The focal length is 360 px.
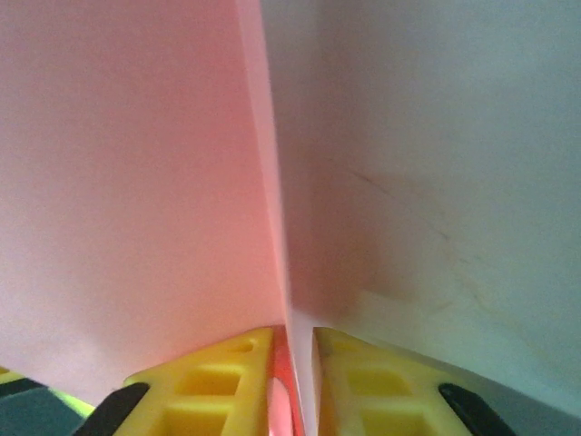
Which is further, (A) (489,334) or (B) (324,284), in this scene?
(B) (324,284)

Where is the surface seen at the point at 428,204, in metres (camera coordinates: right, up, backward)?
(0.024, 0.002, -0.060)

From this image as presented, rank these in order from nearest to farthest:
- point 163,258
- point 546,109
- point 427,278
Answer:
point 546,109 → point 427,278 → point 163,258

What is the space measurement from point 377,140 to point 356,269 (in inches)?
1.16

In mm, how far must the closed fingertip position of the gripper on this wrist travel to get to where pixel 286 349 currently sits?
11

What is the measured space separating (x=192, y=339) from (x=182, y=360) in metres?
0.03

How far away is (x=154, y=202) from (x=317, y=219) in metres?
0.04

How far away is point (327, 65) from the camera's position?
0.06m

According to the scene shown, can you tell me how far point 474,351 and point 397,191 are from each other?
3.4 centimetres

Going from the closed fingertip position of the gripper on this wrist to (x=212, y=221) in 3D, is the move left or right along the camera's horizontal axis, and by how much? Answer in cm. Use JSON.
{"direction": "left", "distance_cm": 2.0}

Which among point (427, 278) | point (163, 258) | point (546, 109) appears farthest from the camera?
point (163, 258)

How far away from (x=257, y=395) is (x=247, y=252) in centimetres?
3.7

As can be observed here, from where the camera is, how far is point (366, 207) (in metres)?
0.07

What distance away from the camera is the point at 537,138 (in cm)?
4.6

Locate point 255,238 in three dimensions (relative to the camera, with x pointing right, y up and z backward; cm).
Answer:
(-0.8, -0.5, -9.0)

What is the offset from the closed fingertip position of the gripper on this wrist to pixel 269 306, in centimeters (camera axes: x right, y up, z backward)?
(-0.7, 0.9, -0.4)

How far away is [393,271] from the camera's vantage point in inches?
2.81

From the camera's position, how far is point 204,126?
7.9 centimetres

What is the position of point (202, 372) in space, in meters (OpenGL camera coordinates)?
(-0.017, -0.031, -0.072)

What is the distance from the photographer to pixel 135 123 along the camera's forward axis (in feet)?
0.25

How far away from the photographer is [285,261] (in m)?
0.09

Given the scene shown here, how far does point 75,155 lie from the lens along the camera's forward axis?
78 mm

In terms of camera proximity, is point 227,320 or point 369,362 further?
point 227,320

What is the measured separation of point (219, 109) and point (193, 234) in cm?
3.1

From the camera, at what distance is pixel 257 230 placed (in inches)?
3.50
